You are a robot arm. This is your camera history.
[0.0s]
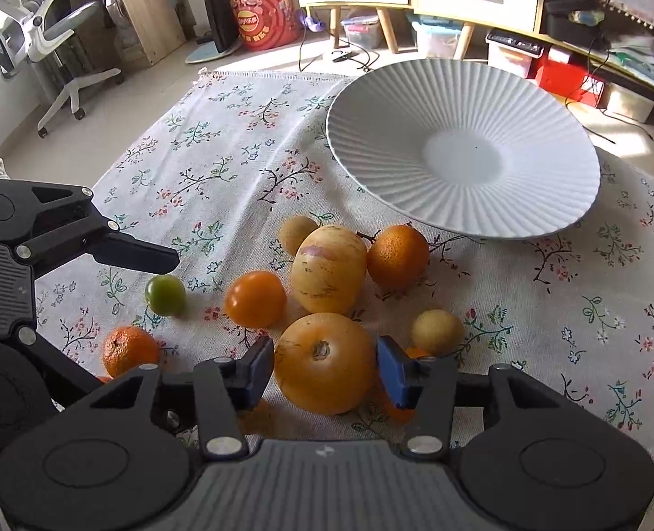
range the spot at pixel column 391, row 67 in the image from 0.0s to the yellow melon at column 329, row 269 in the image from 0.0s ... 215 millimeters.
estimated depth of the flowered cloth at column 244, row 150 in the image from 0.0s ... 279 millimeters.
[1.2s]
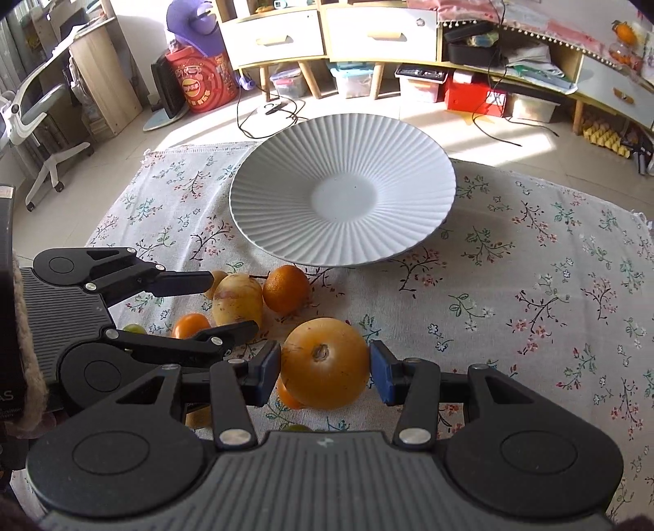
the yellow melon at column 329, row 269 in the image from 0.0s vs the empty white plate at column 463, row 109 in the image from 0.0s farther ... The empty white plate.
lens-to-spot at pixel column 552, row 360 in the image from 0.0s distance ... 157 millimeters.
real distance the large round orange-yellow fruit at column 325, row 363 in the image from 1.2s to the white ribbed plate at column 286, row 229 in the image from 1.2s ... 155 millimeters.
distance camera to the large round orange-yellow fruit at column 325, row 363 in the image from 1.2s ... 131 millimeters.
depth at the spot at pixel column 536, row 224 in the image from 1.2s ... 255 millimeters.
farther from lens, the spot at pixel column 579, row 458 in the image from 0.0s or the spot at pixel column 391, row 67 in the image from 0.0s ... The spot at pixel column 391, row 67 in the image from 0.0s.
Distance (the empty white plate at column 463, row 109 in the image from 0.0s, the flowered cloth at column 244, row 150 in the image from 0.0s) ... 196 millimeters.
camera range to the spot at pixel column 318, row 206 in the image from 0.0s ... 234 millimeters.
